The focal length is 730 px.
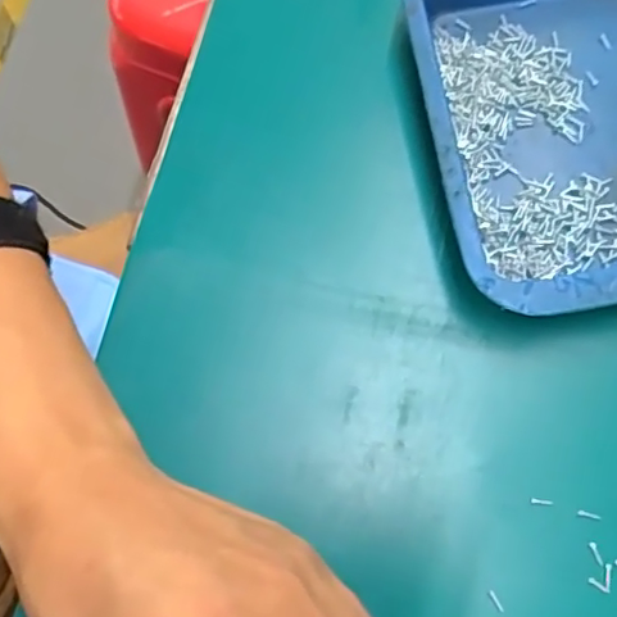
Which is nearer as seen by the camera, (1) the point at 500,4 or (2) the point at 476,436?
(2) the point at 476,436

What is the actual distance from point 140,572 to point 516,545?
12.4cm

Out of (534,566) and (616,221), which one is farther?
(616,221)

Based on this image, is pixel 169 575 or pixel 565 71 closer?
pixel 169 575

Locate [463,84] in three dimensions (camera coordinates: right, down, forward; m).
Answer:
(0.061, -0.088, 0.289)

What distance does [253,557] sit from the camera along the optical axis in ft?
0.656

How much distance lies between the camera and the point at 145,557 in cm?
19.6

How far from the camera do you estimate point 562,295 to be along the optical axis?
24.2 centimetres

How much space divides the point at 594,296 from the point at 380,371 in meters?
0.077

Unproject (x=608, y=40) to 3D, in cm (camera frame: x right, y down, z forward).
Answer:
(12.2, -10.9, 29.7)

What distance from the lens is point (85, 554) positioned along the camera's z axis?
0.654 ft

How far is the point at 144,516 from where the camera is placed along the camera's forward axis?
20.9 cm

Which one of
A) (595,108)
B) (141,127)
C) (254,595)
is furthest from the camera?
(141,127)

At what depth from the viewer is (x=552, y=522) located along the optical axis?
0.798ft

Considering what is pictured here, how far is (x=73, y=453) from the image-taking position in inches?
8.66

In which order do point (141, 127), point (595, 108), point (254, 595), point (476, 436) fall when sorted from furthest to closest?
1. point (141, 127)
2. point (595, 108)
3. point (476, 436)
4. point (254, 595)

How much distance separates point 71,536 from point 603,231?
208mm

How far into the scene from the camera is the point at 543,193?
0.274 meters

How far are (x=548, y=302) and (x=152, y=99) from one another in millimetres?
551

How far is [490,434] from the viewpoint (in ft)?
0.836

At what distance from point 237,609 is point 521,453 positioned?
11.7cm

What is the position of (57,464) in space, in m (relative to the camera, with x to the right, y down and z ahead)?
(-0.073, 0.046, 0.216)
